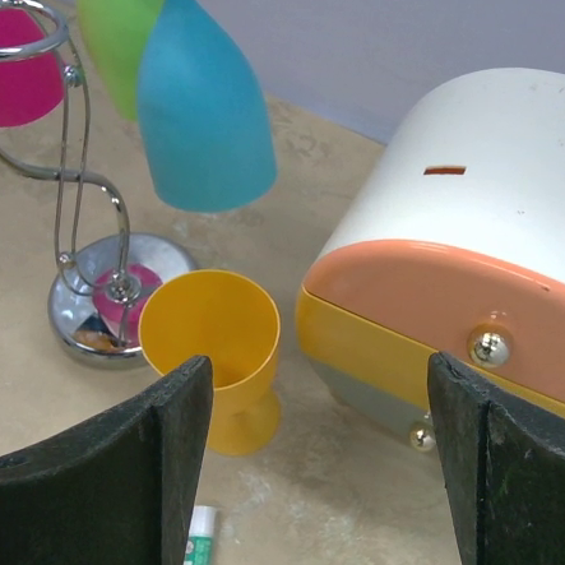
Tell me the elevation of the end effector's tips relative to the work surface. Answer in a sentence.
The tips are 11.7 in up.

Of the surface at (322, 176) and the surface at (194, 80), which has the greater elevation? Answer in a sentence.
It's the surface at (194, 80).

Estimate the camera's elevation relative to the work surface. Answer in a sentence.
The camera is at 17.1 in.

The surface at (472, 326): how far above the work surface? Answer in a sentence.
It's 8.2 in up.

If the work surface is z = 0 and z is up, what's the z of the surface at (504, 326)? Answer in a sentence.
It's 8.6 in up.

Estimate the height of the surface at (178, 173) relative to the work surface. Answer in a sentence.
Its height is 8.3 in.

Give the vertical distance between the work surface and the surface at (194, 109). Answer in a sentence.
Its height is 9.8 in.

